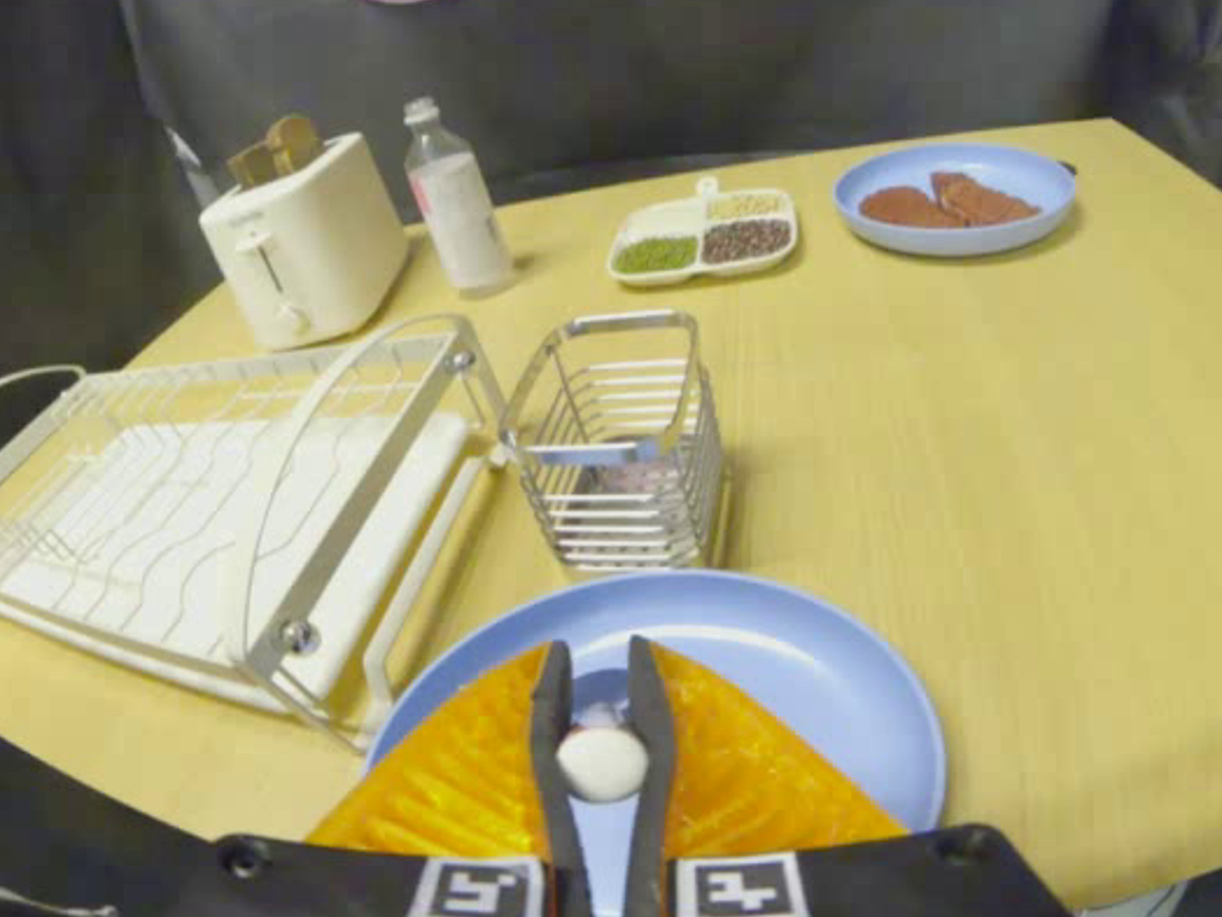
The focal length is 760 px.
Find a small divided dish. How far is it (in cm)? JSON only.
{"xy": [719, 215], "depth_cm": 69.2}
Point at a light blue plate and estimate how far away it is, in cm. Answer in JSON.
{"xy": [1010, 169], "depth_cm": 61.6}
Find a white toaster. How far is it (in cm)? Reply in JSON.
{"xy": [304, 234], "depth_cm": 64.3}
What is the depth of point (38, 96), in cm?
88.5
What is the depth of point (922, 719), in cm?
22.8
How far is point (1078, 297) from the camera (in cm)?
46.9
